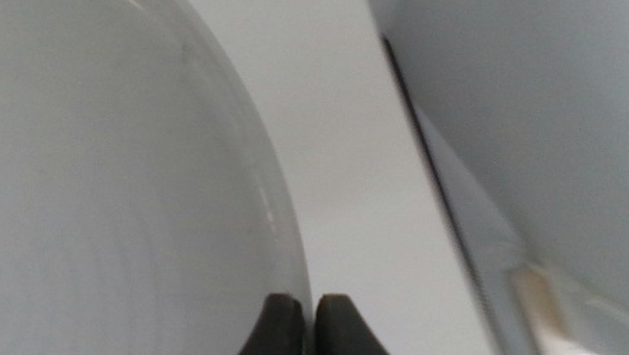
A string stretched from point (227, 30) to point (128, 223) would measure 0.14 meters.
Relative to the camera, point (104, 41) sits at a depth of 0.15 meters.
The estimated depth of point (165, 33) from the camera is 0.27 meters.
Between point (18, 182) and point (227, 64), the nearer to the camera turns out to be point (18, 182).
